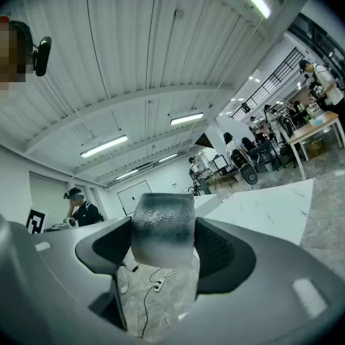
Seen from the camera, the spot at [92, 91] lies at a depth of 107.2 centimeters.
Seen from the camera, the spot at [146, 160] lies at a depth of 486.6 centimeters.
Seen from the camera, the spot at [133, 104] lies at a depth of 178.9 centimeters.
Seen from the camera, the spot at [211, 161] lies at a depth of 390.2 centimeters.
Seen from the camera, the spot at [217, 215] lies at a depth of 73.7 centimeters.
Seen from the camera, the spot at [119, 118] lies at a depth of 192.9 centimeters.
